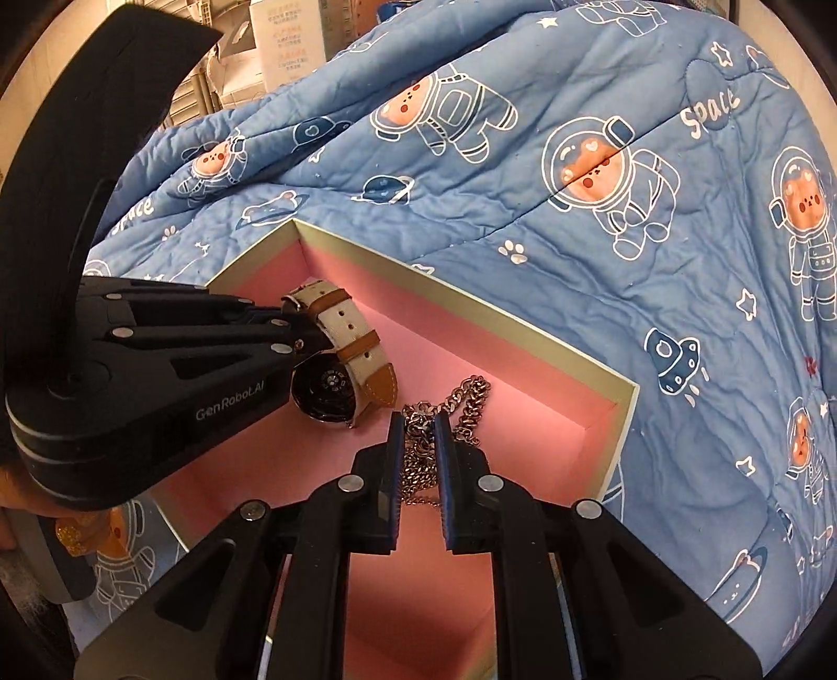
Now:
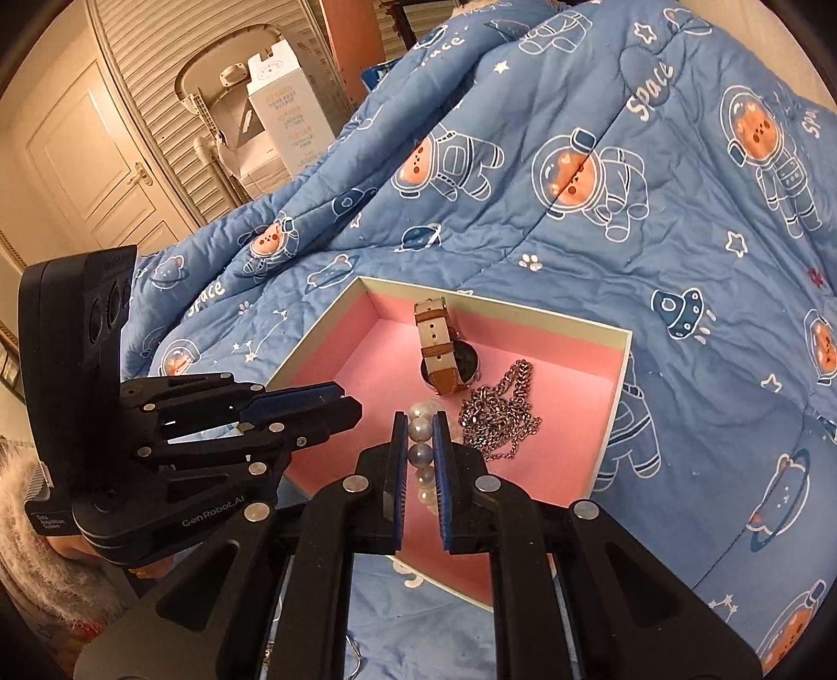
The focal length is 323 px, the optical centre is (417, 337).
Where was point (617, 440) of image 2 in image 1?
hidden
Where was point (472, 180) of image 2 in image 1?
[469, 136]
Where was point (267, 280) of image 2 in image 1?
[202, 205]
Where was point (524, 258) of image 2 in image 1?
[507, 244]
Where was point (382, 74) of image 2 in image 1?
[401, 9]
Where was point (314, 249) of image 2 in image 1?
[263, 179]
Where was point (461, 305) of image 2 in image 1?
[413, 285]
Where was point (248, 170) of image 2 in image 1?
[231, 89]
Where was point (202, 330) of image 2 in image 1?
[120, 253]
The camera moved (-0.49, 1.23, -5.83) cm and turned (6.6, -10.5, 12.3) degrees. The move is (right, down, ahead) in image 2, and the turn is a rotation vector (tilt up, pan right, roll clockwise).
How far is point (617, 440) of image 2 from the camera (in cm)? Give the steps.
In image 1: hidden, so can't triangulate
Depth ≈ 15.2 cm
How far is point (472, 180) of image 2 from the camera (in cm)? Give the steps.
In image 1: (469, 136)
Lens distortion: too large to triangulate
Depth ≈ 26.2 cm
